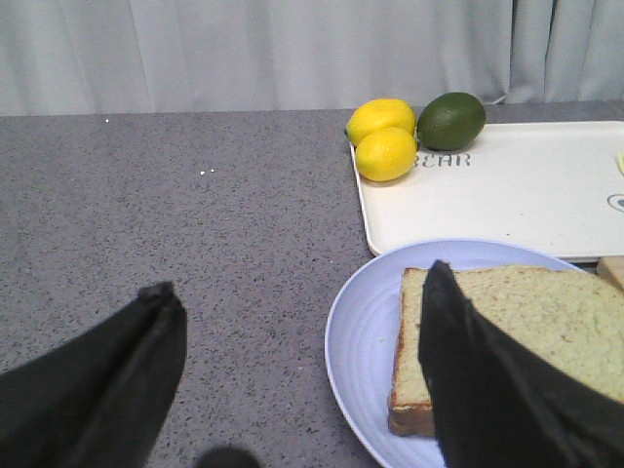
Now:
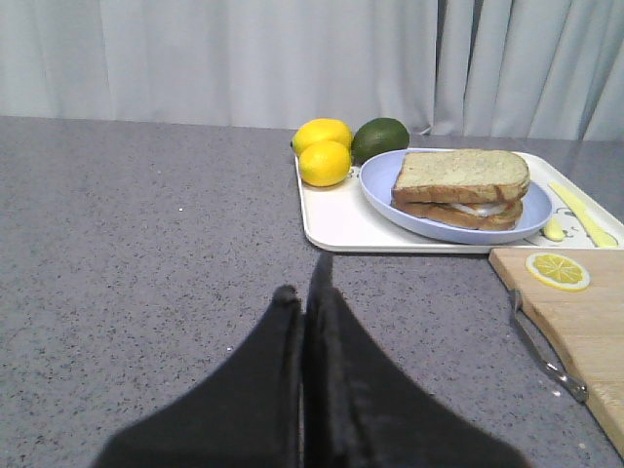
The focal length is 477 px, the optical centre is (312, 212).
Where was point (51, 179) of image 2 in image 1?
[89, 189]
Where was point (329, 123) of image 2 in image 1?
[387, 105]
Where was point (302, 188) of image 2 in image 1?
[361, 185]
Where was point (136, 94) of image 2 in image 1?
[174, 83]
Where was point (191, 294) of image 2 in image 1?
[242, 331]
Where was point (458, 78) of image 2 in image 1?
[540, 36]
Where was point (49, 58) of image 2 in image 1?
[80, 50]
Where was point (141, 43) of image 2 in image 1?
[175, 26]
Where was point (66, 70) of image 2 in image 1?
[99, 63]
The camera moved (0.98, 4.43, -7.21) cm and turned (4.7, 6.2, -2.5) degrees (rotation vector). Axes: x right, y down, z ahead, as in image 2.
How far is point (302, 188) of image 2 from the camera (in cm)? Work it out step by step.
In image 1: (361, 185)
Lens distortion: small
With the camera's turn undone = (361, 185) rotated by (-4.7, -6.2, 2.5) degrees = (309, 225)
Shift in y = 225 - 188 = 37 px
Pixels from centre = 225 - 212 = 13 px
Depth = (focal length * move down - pixels from centre * move ahead) / shift = (477 * 4.43 - 13 * (-7.21)) / 37 = (2113.11 - (-93.73)) / 37 = 2206.84 / 37 = 59.6 cm
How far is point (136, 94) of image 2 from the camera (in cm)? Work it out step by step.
In image 1: (174, 83)
Lens distortion: small
With the camera's turn undone = (174, 83) rotated by (-4.7, -6.2, 2.5) degrees = (124, 113)
Shift in y = 113 - 94 = 19 px
Pixels from centre = 113 - 212 = -99 px
Depth = (focal length * move down - pixels from centre * move ahead) / shift = (477 * 4.43 - (-99) * (-7.21)) / 19 = (2113.11 - 713.79) / 19 = 1399.32 / 19 = 73.6 cm
